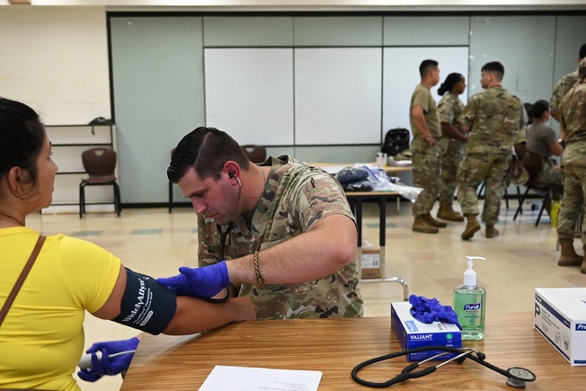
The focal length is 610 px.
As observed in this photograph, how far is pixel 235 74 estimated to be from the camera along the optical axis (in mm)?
7846

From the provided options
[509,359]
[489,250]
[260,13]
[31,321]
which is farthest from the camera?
[260,13]

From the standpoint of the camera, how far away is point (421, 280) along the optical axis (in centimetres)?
453

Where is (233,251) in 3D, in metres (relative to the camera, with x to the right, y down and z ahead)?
(-0.20, 0.18, 2.02)

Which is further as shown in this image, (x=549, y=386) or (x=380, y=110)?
(x=380, y=110)

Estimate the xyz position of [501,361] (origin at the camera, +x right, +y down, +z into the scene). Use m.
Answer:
(0.48, 0.38, 1.39)

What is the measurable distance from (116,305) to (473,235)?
5.21 metres

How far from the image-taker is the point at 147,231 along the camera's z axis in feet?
21.4

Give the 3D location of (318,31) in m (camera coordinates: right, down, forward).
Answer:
(0.33, -2.08, 7.86)

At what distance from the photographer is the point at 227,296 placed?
1.63 meters

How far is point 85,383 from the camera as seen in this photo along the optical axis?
2.84 m

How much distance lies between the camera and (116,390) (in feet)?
8.99

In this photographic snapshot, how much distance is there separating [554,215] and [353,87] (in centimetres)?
303

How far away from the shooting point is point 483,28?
8.03 meters

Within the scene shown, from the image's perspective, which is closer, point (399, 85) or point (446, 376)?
point (446, 376)

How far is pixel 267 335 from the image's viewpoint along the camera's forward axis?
60.8 inches

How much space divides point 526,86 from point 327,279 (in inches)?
279

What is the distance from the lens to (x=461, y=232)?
20.8 ft

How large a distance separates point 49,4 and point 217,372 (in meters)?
6.97

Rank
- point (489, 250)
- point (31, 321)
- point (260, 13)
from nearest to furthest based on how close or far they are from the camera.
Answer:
point (31, 321), point (489, 250), point (260, 13)

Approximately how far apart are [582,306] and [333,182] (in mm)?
766

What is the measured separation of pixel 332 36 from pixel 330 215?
657 centimetres

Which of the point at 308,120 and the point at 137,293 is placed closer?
the point at 137,293
